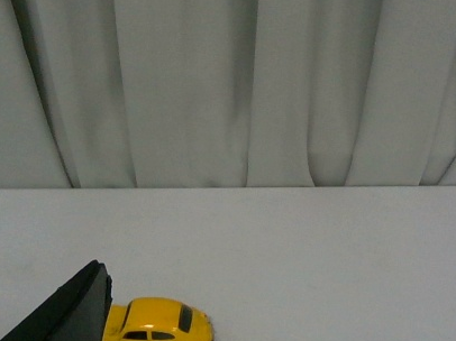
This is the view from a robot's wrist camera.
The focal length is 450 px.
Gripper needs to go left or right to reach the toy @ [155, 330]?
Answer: left
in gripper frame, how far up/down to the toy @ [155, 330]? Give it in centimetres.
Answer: 22.5 centimetres down
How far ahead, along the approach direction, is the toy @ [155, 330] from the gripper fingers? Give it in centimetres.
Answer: roughly 16.7 centimetres
